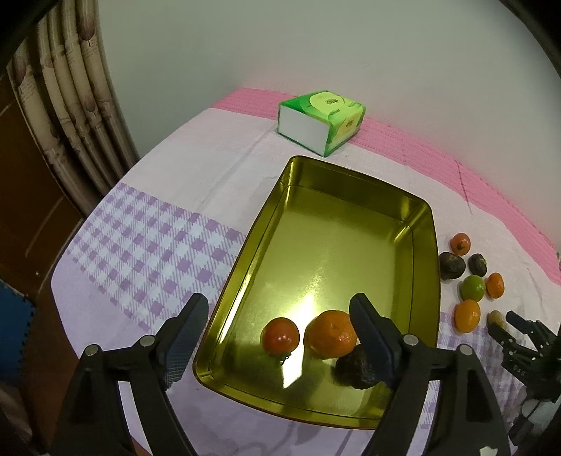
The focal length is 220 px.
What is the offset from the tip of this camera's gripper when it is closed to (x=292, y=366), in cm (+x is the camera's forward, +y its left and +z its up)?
(2.8, -1.1, -7.4)

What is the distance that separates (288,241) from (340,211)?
0.076m

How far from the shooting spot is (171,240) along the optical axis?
213 mm

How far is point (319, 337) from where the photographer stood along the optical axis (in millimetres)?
150

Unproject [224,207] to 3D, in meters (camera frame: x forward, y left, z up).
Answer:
(0.241, 0.063, 0.035)

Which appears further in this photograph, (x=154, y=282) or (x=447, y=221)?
(x=447, y=221)

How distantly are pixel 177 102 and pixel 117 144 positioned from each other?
1.475 feet

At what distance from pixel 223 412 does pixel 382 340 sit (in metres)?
0.149

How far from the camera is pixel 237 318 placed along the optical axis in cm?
17.8

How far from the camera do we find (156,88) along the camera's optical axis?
0.519 m

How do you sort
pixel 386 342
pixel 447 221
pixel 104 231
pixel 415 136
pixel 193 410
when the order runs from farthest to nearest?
1. pixel 415 136
2. pixel 447 221
3. pixel 104 231
4. pixel 193 410
5. pixel 386 342

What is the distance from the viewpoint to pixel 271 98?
1.366ft

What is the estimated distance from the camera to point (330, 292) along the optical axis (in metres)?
0.197

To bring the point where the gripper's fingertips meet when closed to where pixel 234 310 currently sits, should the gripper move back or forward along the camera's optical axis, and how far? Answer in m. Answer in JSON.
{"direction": "forward", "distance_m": 0.050}

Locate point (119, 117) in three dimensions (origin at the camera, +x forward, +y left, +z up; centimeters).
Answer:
(65.6, 71.7, 53.7)

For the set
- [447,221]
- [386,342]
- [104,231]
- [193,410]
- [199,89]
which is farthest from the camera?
[199,89]

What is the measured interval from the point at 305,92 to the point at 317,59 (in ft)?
0.298

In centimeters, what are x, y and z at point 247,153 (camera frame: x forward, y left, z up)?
(29.8, 4.7, 12.4)

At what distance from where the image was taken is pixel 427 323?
14.9 centimetres

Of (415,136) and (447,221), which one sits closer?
(447,221)

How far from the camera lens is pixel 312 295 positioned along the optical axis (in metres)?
0.194

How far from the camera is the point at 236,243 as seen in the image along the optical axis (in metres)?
0.217

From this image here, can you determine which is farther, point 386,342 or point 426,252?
point 426,252

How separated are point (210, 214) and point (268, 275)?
97 millimetres

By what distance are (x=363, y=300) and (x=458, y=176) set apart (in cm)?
44.8

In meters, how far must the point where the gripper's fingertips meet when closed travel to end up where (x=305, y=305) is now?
0.069

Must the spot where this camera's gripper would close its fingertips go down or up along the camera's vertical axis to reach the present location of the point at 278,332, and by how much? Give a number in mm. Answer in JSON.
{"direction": "down", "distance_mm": 36}
